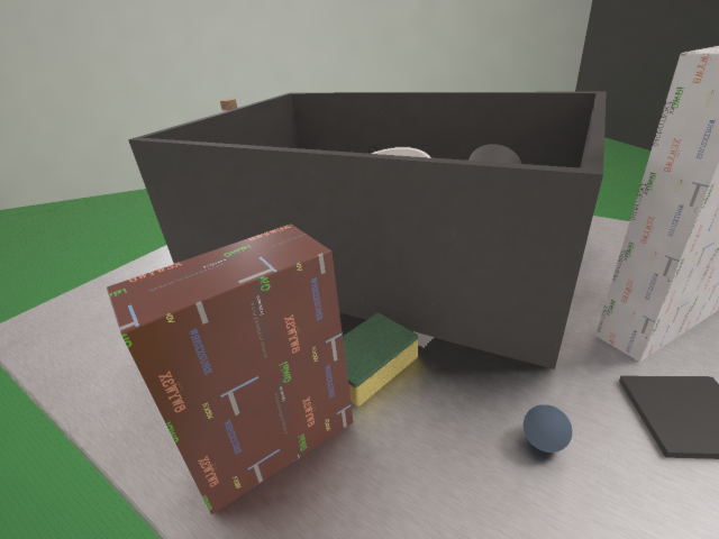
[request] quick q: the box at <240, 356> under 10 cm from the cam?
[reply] no
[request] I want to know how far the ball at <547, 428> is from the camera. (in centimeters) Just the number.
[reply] 34.3
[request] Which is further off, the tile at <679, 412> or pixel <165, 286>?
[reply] tile at <679, 412>
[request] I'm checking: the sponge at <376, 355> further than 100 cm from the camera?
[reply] no
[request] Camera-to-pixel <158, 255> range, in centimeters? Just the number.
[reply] 74.7
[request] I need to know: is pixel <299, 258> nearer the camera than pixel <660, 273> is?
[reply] yes
